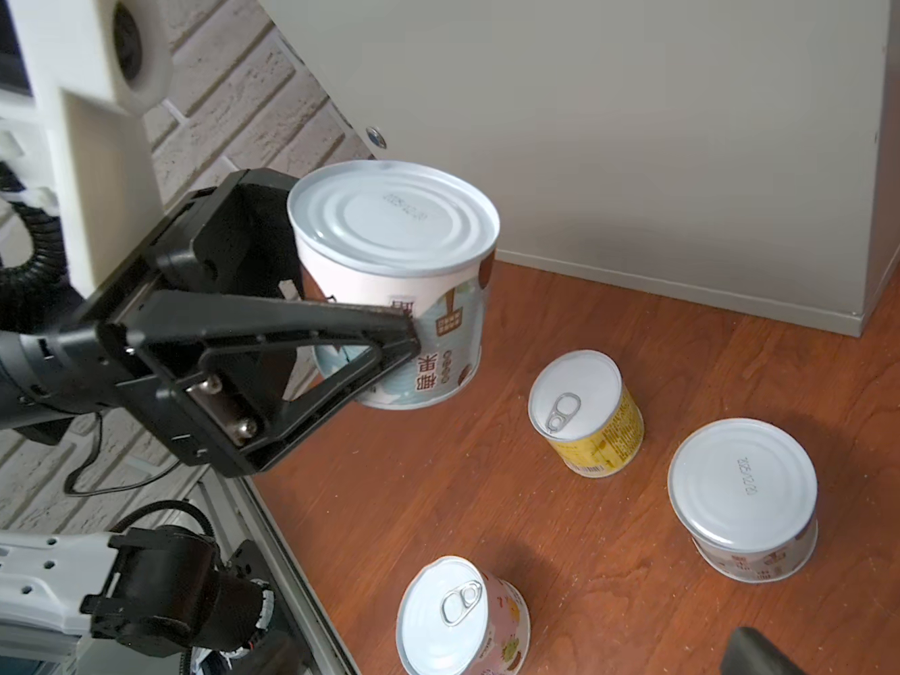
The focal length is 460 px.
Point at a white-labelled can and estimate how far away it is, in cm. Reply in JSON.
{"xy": [395, 281], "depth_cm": 14.4}
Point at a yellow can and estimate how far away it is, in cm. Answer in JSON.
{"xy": [585, 414], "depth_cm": 33.3}
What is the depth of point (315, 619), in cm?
46.1
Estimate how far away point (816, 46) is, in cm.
20.3
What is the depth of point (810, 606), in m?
0.263
